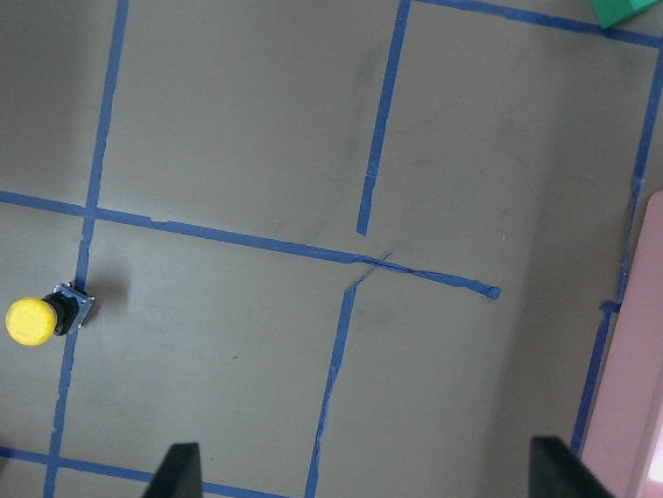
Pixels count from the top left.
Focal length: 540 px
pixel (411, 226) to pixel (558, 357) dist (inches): 7.2
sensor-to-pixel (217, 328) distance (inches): 19.4
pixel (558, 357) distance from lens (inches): 19.8
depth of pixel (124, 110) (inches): 18.8
